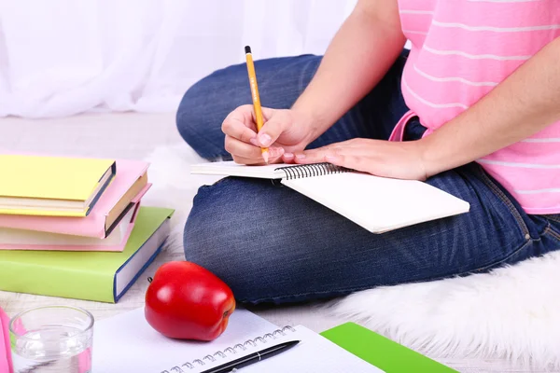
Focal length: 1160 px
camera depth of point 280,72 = 208.4cm
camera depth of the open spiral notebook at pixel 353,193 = 147.5cm
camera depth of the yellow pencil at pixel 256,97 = 160.1cm
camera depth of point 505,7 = 155.9cm
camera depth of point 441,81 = 165.1cm
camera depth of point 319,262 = 157.6cm
